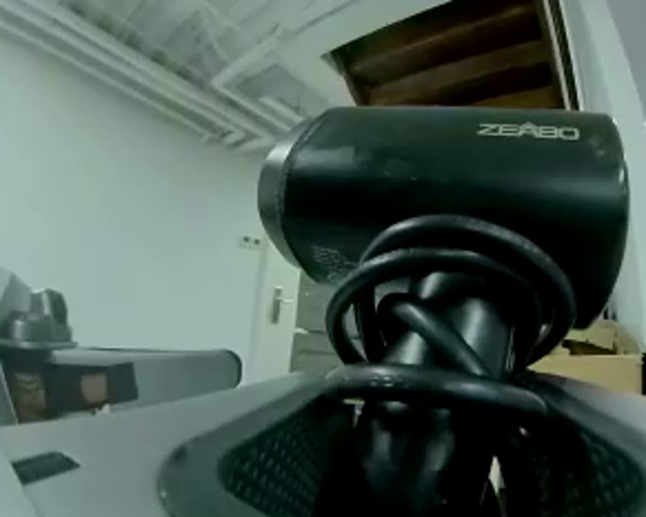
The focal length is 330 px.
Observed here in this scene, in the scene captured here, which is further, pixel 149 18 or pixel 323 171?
pixel 149 18

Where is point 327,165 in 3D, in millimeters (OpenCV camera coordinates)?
(1, -31, 110)

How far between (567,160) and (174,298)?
2.695 metres

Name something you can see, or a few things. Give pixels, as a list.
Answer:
- cord coils (418, 358)

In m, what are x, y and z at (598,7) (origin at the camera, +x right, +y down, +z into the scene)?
(0.899, -0.872, 0.684)

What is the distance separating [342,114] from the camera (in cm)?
11.8

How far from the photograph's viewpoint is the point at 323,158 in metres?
0.111

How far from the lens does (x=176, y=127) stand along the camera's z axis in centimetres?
242.2

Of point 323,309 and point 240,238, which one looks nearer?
point 323,309

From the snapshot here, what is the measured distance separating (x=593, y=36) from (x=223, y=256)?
2745 mm

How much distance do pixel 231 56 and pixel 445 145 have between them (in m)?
2.342

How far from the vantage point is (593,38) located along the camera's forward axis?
0.699m

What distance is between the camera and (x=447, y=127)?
0.098 meters

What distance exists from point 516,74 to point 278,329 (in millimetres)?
2634

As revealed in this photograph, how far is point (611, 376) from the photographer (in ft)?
1.584

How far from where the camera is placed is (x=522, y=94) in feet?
4.875

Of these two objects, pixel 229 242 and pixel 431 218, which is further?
pixel 229 242

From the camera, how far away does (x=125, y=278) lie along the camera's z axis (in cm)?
223.5
